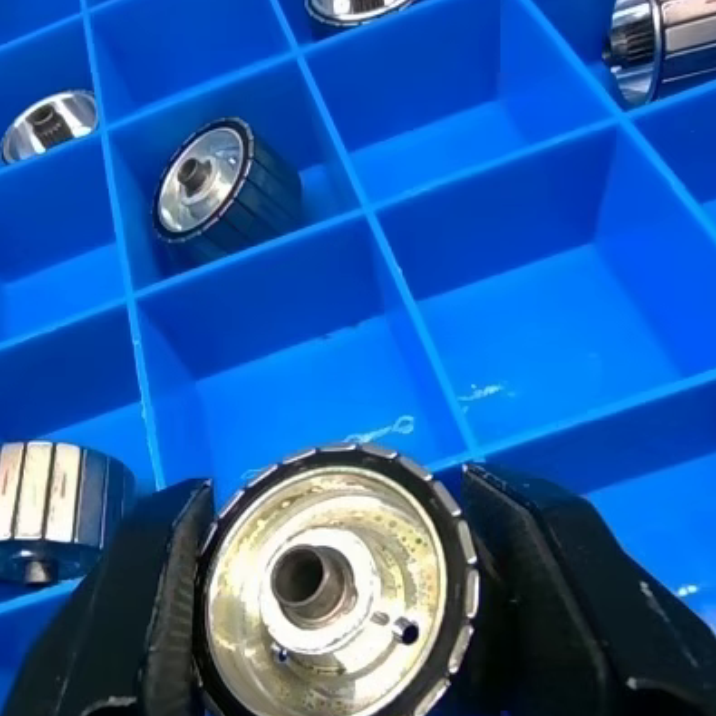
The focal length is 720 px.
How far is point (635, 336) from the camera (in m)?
0.137
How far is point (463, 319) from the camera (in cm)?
14.9
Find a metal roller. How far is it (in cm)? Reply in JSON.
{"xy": [347, 613], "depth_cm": 8.4}
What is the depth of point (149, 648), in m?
0.068
